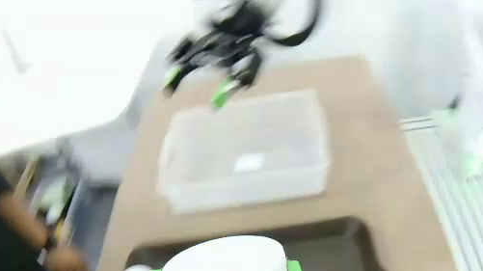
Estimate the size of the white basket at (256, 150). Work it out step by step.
Real size ~ 30.0 cm
Edge pixels: (159, 164), (326, 140)
Size in the image = sqrt((326 - 159)**2 + (164 - 140)**2) = 169 px
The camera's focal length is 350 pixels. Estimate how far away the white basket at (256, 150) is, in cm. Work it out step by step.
Distance from the camera = focal length * real size / size in the image = 350 * 30.0 / 169 = 62.1 cm
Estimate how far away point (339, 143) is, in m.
0.647
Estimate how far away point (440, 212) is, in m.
0.670
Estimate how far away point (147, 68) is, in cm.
108.2
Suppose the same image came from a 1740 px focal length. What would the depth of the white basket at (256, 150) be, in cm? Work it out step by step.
Distance from the camera = focal length * real size / size in the image = 1740 * 30.0 / 169 = 308.9 cm
